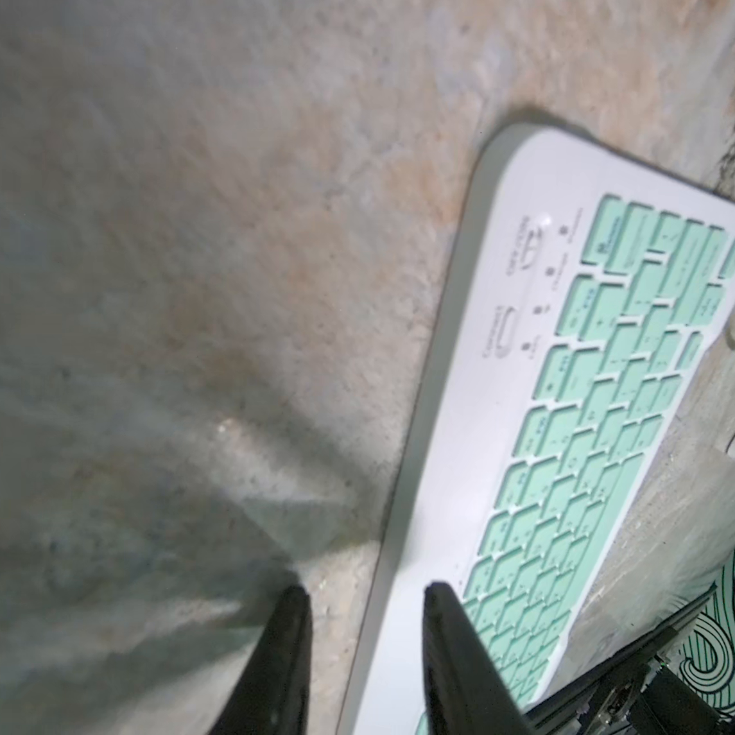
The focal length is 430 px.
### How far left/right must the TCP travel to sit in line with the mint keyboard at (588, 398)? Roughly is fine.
Right: 7 cm

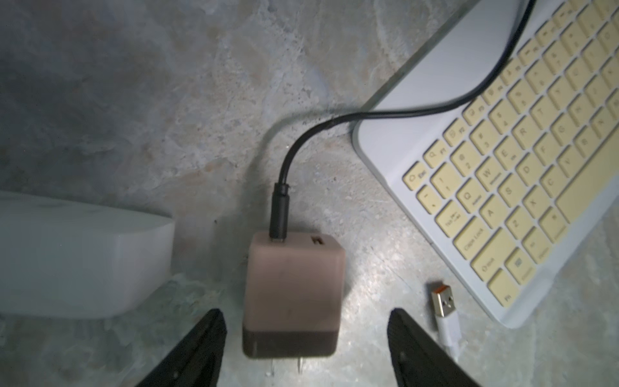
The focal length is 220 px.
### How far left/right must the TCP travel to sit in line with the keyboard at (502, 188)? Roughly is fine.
Right: 12 cm

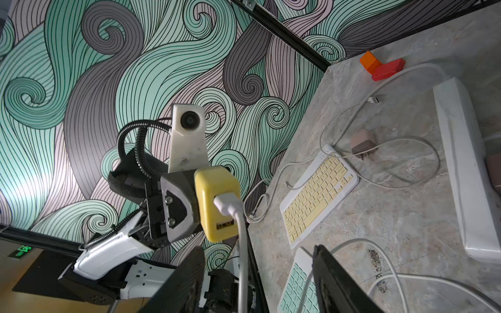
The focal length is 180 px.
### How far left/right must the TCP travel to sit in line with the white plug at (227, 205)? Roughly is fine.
Left: 2 cm

